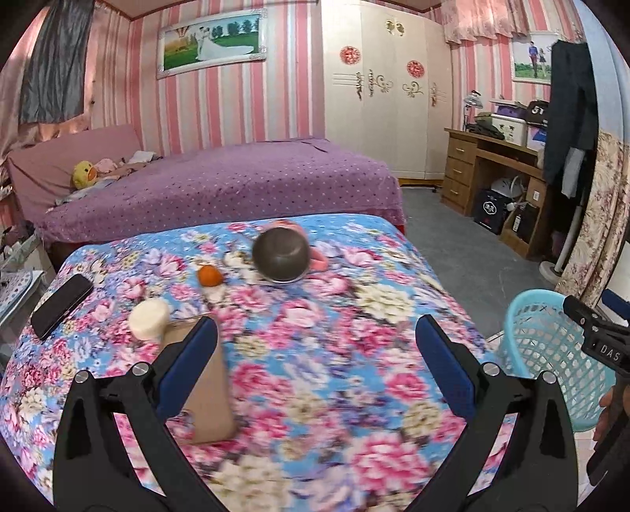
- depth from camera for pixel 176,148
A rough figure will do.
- Roughly 241cm
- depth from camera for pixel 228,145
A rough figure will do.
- Roughly 256cm
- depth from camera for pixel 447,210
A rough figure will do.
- Roughly 195cm
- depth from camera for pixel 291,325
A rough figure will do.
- Roughly 25cm
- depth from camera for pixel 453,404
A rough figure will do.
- Roughly 6cm
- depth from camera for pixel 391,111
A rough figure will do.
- Roughly 214cm
